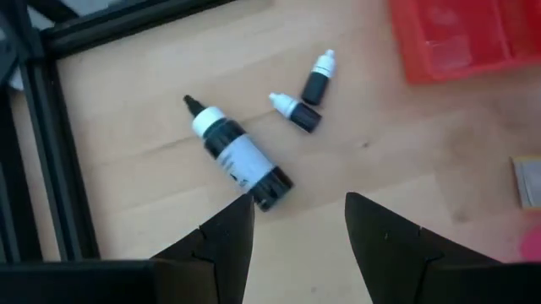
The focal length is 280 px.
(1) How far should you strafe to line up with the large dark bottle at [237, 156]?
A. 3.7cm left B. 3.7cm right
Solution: A
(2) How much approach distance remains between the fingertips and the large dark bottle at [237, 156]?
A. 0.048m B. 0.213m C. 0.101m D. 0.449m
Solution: C
